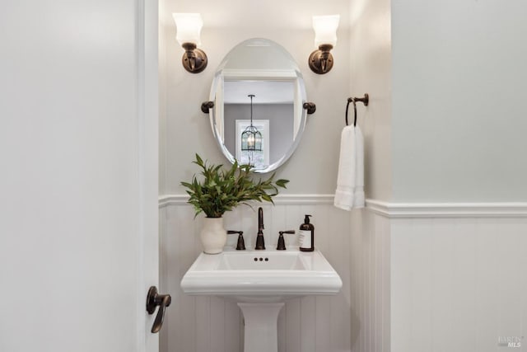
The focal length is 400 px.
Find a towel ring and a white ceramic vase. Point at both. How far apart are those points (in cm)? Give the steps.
Towel ring: at (354, 101), depth ≈ 166.6 cm
White ceramic vase: at (213, 235), depth ≈ 169.9 cm
Offset across the image ≈ 81.5 cm
Depth offset = 169.9 - 166.6 = 3.3 cm
Total distance = √(offset across the image² + depth offset²) = √(81.5² + 3.3²) = 81.6 cm
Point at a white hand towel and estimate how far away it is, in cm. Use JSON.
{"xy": [351, 170], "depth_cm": 159.7}
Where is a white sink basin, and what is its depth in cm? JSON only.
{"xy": [262, 274], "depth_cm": 139.9}
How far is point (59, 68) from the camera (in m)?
0.627
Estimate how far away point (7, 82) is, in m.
0.564
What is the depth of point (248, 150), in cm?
183.4
